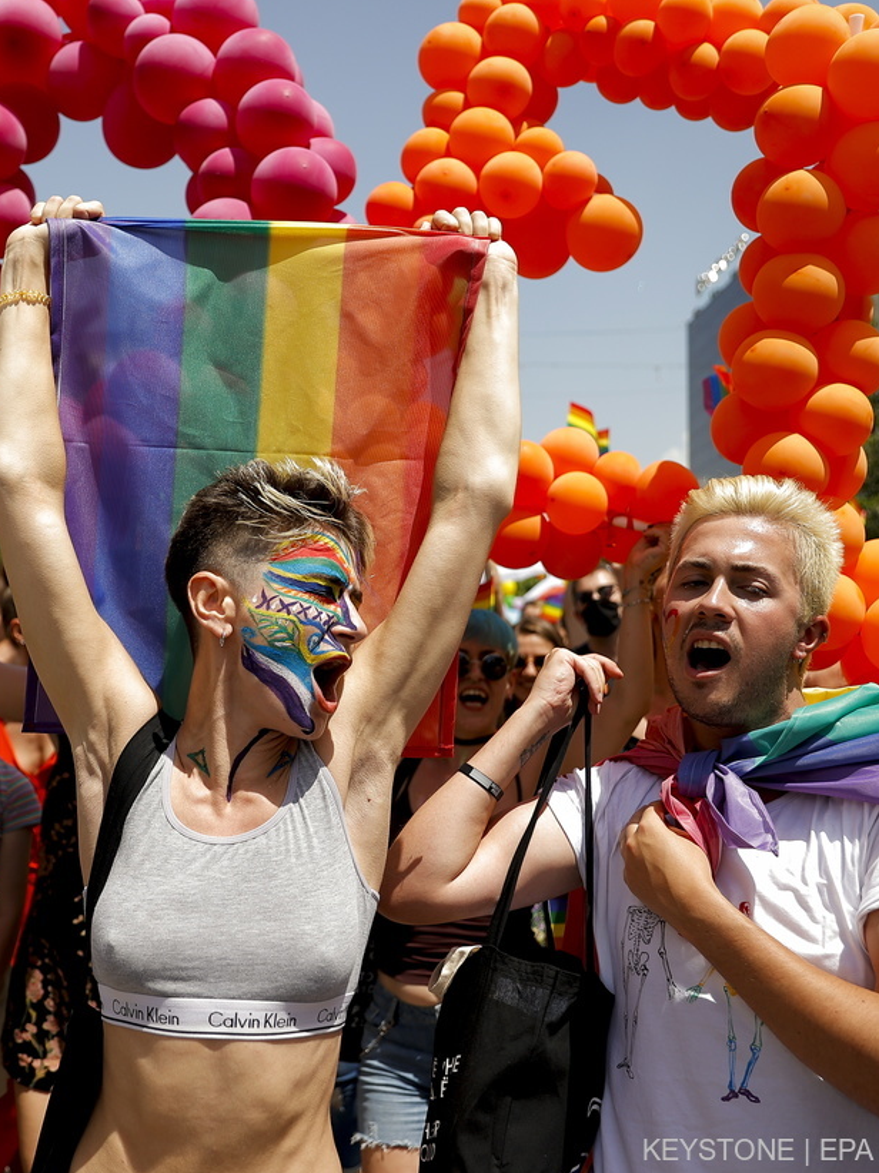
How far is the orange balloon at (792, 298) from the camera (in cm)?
352.9
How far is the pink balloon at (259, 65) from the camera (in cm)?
358.4
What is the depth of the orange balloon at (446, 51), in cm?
419.9
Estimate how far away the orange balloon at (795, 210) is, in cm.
350.2
